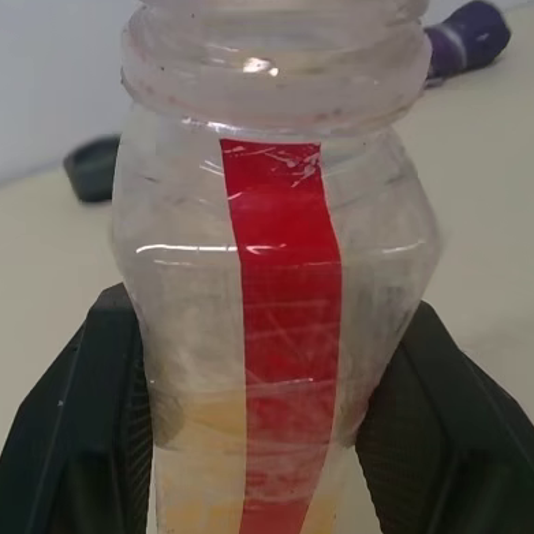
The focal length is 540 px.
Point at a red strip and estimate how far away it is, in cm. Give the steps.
Position in the image: (283, 228)
Edges: (245, 355), (337, 352)
Size in the image = sqrt((337 - 245)^2 + (355 - 352)^2) = 92 px
True size: about 1.1 cm
Depth = focal length * true size / size in the image = 540 * 1.1 / 92 = 6.5 cm
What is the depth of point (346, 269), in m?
0.062
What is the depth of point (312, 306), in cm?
6.3
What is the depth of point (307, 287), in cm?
6.2
